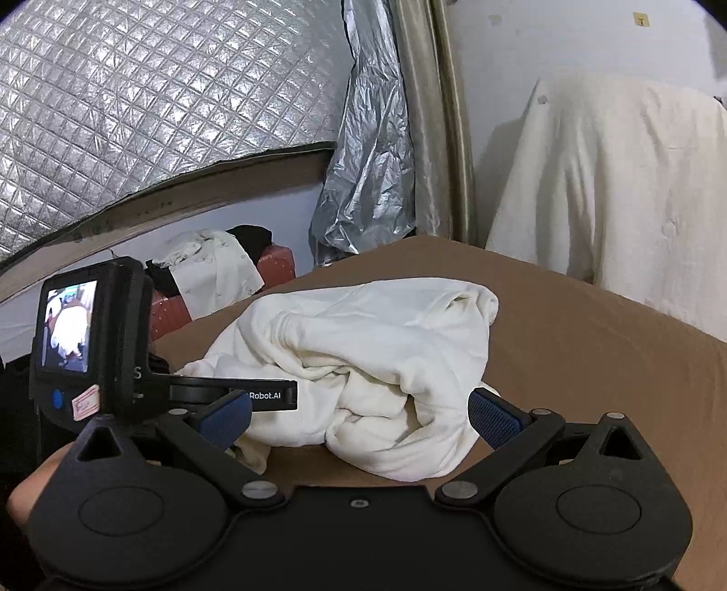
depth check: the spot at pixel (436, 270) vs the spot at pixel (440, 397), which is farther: the spot at pixel (436, 270)
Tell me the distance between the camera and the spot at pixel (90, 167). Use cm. 61.2 centimetres
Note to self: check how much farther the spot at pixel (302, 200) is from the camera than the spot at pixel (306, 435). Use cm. 77.7 centimetres
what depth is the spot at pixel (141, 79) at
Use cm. 58.4 centimetres
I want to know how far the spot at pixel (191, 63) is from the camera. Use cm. 63.3 centimetres
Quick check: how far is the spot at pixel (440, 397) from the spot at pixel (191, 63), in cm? 99.1 centimetres
